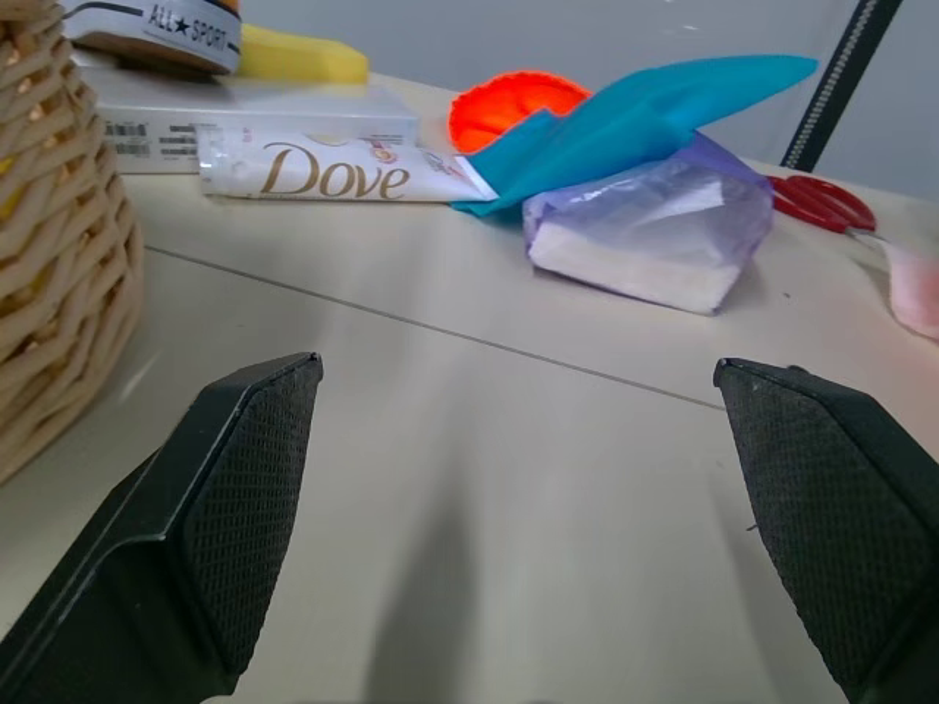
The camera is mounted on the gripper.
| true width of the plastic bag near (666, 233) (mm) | 60 |
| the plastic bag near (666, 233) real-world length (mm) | 97 |
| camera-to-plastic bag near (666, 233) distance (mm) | 255 |
